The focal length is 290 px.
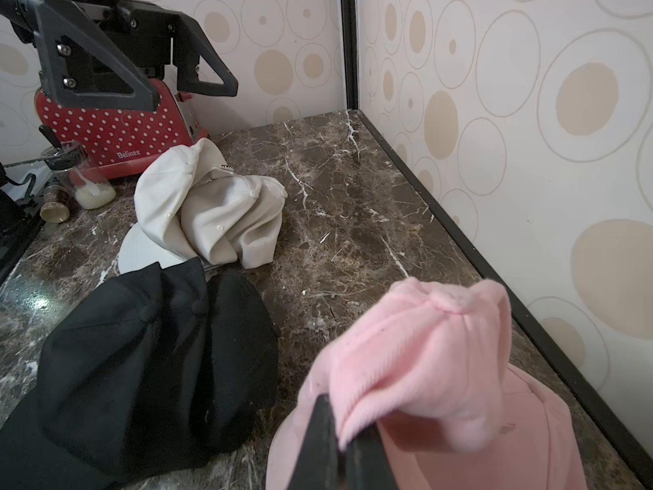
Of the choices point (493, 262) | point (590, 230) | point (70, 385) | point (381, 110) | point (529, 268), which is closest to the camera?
point (70, 385)

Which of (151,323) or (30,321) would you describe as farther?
(30,321)

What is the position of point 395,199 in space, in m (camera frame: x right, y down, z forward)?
(0.128, -0.078, 0.517)

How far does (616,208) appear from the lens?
0.246 m

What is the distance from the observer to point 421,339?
0.271ft

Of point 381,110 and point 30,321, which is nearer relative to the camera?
point 30,321

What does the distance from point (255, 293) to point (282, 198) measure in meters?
0.192

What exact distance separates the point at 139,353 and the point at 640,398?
1.492ft

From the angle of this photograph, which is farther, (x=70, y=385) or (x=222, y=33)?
(x=222, y=33)

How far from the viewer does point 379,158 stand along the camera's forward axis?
0.622 metres

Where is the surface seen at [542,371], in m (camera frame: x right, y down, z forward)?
(0.231, 0.126, 0.293)

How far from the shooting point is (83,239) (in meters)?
0.541

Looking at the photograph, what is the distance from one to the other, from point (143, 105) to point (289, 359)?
0.882ft

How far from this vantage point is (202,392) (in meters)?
0.258

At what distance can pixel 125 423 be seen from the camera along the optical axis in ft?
0.688

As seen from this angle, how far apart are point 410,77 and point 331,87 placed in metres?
0.363

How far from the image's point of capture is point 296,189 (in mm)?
575

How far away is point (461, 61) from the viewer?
40.2 centimetres

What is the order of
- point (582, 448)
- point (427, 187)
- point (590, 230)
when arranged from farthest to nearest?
point (427, 187) → point (590, 230) → point (582, 448)

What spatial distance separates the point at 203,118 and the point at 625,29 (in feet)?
2.839

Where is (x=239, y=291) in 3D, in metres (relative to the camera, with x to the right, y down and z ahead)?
(-0.097, 0.049, 0.330)

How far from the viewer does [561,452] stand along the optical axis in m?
0.194

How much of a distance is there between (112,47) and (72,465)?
0.335 metres
